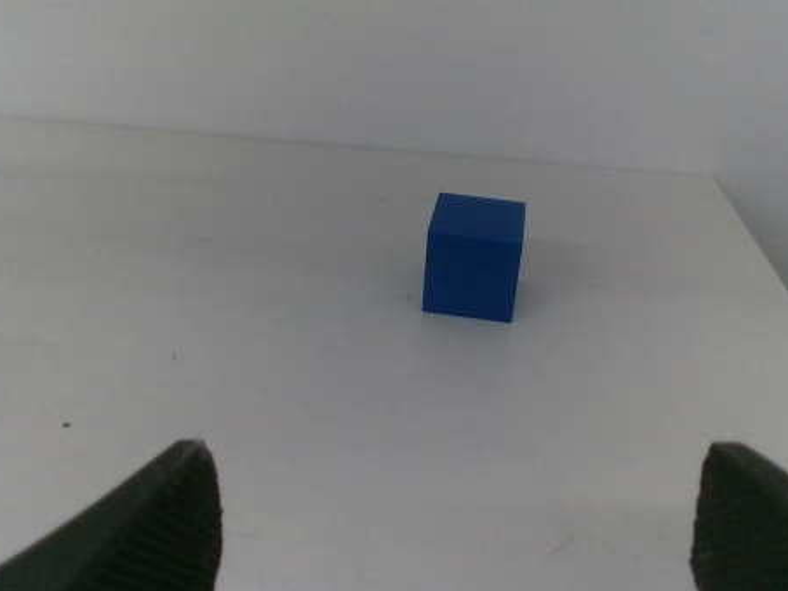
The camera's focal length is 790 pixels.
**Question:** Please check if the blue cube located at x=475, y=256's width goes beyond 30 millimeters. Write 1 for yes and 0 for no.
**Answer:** 1

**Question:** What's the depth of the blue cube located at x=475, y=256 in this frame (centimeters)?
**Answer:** 42.1 centimeters or so.

